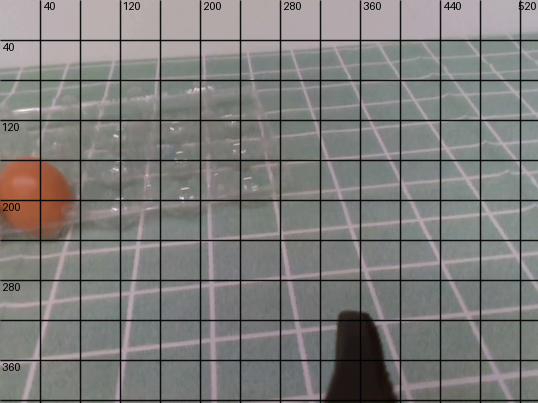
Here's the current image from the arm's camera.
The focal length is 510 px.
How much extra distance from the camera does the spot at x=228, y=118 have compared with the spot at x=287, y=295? It's 0.137m deeper.
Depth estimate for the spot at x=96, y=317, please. Depth: 0.295m.
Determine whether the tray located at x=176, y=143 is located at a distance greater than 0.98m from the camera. nope
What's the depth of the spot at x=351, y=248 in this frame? 0.331m or so.
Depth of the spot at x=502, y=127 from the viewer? Maybe 0.429m.
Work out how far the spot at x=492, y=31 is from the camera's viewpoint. Close to 0.565m.
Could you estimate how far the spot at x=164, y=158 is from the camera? The spot at x=164, y=158 sits about 0.398m away.
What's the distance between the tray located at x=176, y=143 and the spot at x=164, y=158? Approximately 0.022m.
